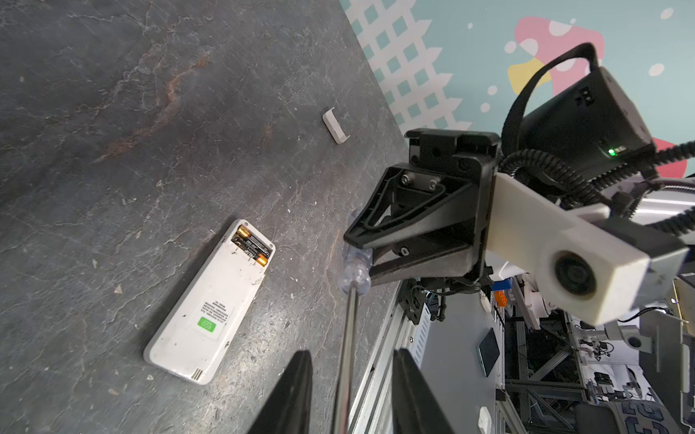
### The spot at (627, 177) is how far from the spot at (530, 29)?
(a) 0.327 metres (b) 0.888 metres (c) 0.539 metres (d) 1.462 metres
(c)

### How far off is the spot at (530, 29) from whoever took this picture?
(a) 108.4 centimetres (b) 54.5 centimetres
(b)

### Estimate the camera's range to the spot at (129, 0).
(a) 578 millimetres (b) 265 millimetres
(b)

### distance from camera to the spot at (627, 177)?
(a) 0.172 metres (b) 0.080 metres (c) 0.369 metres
(a)

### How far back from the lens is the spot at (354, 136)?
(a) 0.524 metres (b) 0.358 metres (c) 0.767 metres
(a)

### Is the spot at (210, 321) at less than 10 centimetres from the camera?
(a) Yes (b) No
(b)

